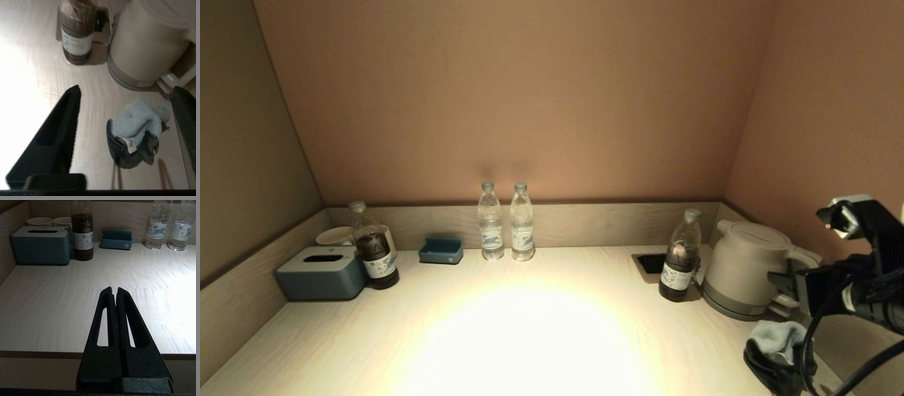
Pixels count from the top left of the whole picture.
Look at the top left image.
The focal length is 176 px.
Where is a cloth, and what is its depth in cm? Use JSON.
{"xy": [134, 127], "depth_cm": 29.0}
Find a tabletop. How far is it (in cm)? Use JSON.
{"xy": [91, 89], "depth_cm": 38.8}
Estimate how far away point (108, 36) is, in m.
0.46
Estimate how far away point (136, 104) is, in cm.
32.2
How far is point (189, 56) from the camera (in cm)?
31.3
